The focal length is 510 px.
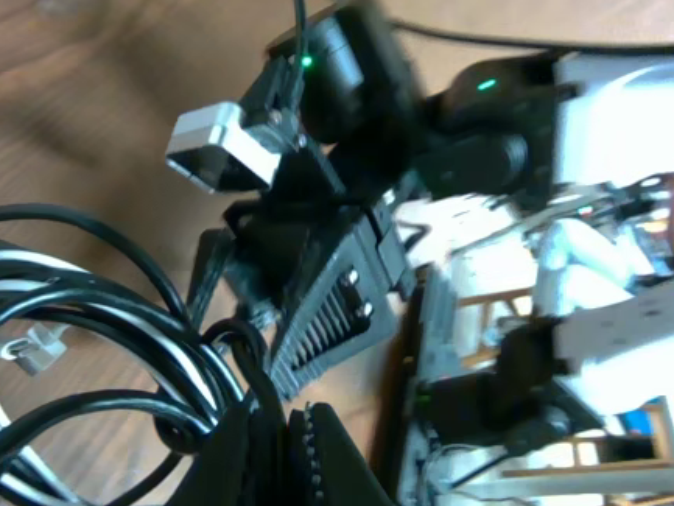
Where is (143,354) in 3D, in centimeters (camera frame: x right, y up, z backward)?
(-5.9, -3.1, -15.0)

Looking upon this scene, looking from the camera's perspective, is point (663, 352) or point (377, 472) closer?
point (663, 352)

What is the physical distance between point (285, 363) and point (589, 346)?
25.8 centimetres

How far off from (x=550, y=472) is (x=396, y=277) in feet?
6.649

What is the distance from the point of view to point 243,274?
268mm

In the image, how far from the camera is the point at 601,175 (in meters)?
0.265

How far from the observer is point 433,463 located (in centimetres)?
45.0

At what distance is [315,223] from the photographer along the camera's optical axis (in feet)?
0.774

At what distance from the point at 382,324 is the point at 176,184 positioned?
20.7 centimetres

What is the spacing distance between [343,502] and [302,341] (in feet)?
0.503

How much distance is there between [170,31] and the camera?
0.429 metres

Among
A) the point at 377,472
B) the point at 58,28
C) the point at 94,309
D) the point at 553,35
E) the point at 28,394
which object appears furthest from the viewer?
the point at 553,35

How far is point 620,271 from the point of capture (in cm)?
201.3

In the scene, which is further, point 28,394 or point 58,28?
point 58,28

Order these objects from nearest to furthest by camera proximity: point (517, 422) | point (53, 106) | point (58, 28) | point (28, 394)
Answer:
point (28, 394) → point (53, 106) → point (58, 28) → point (517, 422)

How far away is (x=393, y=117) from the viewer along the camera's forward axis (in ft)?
0.906

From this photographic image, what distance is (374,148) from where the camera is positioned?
0.286m

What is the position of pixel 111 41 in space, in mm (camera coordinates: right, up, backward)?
(-172, 162, -368)

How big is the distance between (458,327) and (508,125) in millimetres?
371

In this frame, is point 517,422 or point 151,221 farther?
point 517,422

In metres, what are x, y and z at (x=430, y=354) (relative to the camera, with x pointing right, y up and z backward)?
(0.091, -0.101, -0.517)

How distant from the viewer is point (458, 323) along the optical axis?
0.599 metres

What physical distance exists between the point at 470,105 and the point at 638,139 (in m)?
0.079
